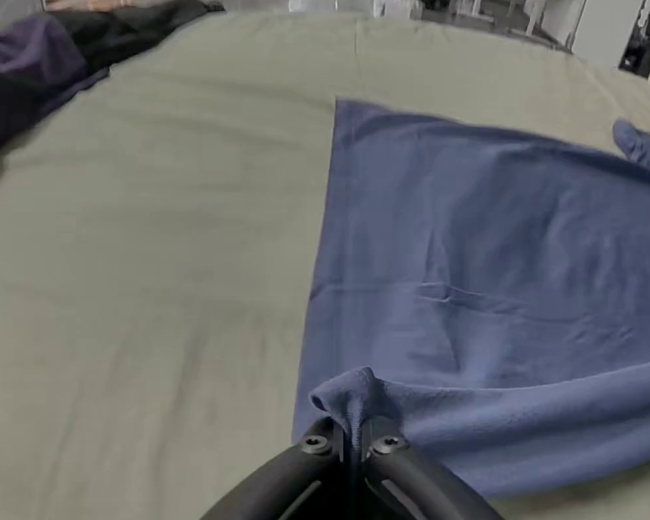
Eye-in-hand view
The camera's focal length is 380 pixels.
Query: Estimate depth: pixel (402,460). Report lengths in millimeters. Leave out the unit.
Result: 79
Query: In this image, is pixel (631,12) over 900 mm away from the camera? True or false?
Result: true
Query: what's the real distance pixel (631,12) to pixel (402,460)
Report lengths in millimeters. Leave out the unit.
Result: 3272
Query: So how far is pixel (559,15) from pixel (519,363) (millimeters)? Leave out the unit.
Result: 4347
